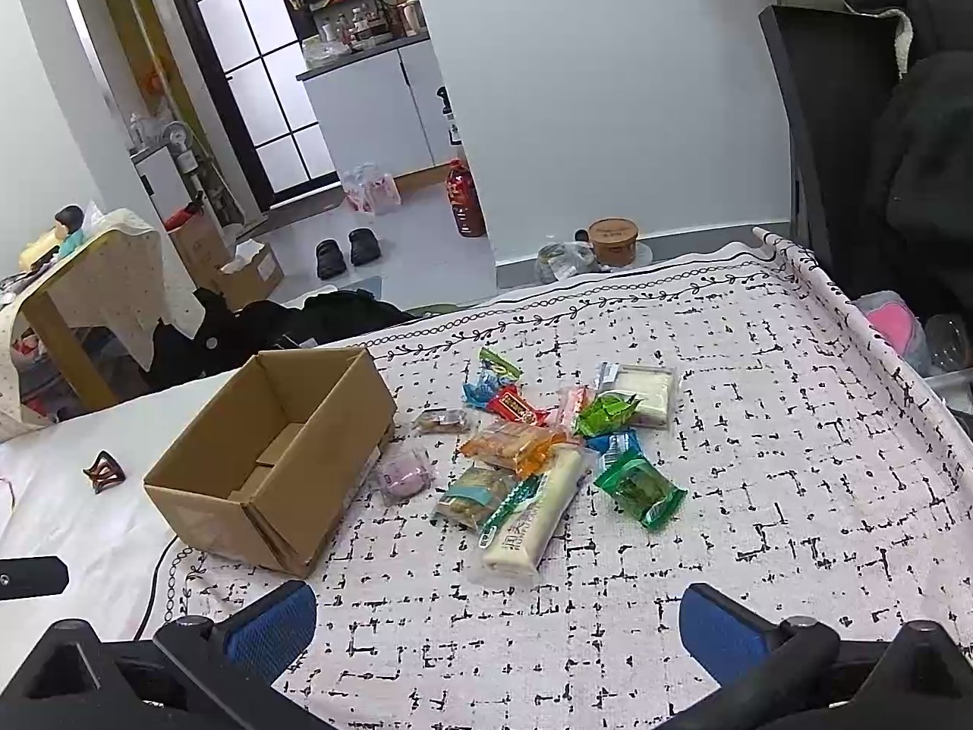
Which is smaller in the real world: the cardboard box at x=275, y=399 or the green foil snack packet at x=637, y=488? -> The green foil snack packet.
For the patterned cloth at x=114, y=283 to end up at the cardboard box at x=275, y=399, does it shift right or left? -> Right.
For the green foil snack packet to end up at the cardboard box at x=275, y=399, does it shift right or left? -> Left.
In the image, should the green foil snack packet move up or down to reach the patterned cloth at x=114, y=283? -> Up.
Which vertical direction in the image is the cardboard box at x=275, y=399 from the patterned cloth at x=114, y=283? Answer up or down. -> Down.
